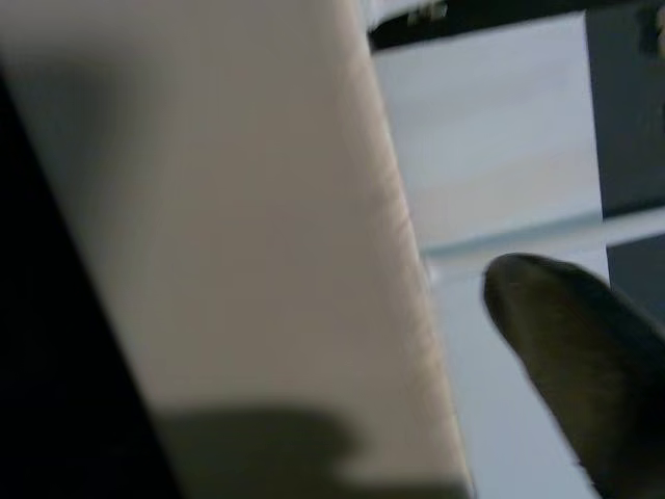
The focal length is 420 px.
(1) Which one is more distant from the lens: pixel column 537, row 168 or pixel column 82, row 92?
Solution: pixel column 537, row 168
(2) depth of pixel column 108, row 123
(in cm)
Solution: 7.5
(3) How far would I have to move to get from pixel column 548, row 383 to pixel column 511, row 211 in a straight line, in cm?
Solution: 48.9
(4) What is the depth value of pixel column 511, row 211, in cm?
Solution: 52.2
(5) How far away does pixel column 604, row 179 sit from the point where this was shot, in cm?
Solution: 48.2
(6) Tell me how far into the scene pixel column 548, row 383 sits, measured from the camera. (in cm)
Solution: 7.4
